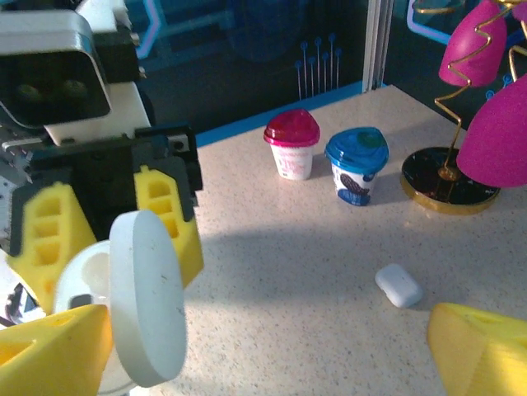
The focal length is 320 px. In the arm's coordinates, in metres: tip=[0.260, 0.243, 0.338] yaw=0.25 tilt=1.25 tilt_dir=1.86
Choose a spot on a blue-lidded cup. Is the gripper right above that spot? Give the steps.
Blue-lidded cup: pixel (356, 163)
Spot straight below the gripper: below the picture
Error right in the picture ~ 0.111 m
Error up in the picture ~ 0.345 m
Picture right, in the arm's axes = (cos(yaw), sin(yaw)) = (cos(0.25), sin(0.25)) = (0.969, 0.247)
Picture up, in the arm's axes = (-sin(yaw), cos(yaw)) = (-0.247, 0.969)
Move = error right * picture right + error up * picture up = 0.111 * (0.969, 0.247) + 0.345 * (-0.247, 0.969) = (0.022, 0.362) m
Target = tip + move = (0.260, 0.243) + (0.022, 0.362) = (0.282, 0.605) m
Length of the move = sqrt(0.022**2 + 0.362**2) = 0.363 m
Lined up (within 0.02 m)? 0.363 >= 0.02, so no
